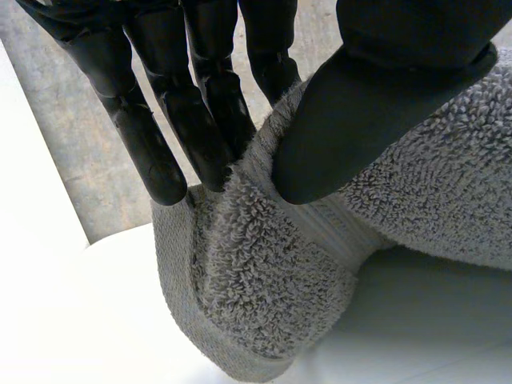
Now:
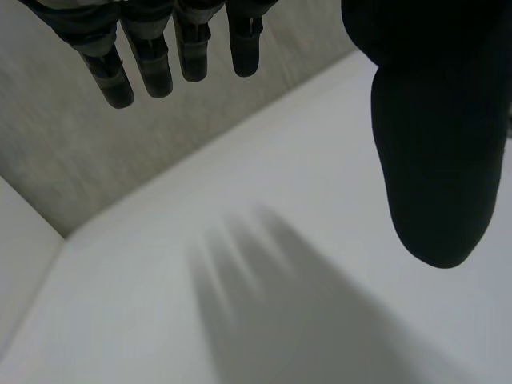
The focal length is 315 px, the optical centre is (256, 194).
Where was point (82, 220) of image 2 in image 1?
[110, 231]
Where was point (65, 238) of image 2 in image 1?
[90, 243]
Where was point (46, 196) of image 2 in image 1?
[88, 201]
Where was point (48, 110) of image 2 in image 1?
[116, 131]
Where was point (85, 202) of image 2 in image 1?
[118, 216]
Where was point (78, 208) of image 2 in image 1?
[111, 219]
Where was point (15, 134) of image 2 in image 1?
[83, 143]
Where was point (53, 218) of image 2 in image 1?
[87, 221]
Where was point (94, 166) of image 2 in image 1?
[137, 186]
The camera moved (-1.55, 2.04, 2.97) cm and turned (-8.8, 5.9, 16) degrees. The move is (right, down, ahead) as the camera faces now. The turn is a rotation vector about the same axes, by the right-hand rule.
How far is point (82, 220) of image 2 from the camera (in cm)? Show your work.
Match in image 1: (110, 231)
Lens distortion: small
Without the rotation = (110, 231) rotated by (8.8, -5.9, -16) degrees = (82, 228)
Shift in y = 228 − 220 = 8 px, too small to triangulate
Estimated depth ≈ 63.0 cm
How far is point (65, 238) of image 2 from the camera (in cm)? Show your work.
Match in image 1: (90, 243)
Lens distortion: small
Without the rotation = (90, 243) rotated by (8.8, -5.9, -16) degrees = (65, 246)
Shift in y = 246 − 238 = 8 px, too small to triangulate
Estimated depth ≈ 61.3 cm
